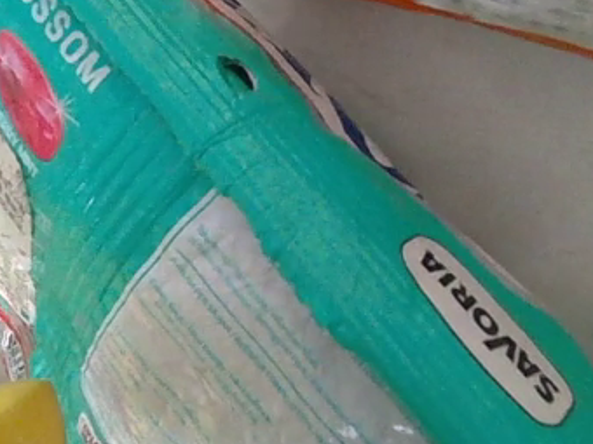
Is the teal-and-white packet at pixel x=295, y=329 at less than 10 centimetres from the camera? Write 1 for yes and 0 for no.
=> 1
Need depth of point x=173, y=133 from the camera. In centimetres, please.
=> 7 centimetres.
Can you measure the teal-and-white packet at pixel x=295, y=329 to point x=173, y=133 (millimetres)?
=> 24 millimetres.
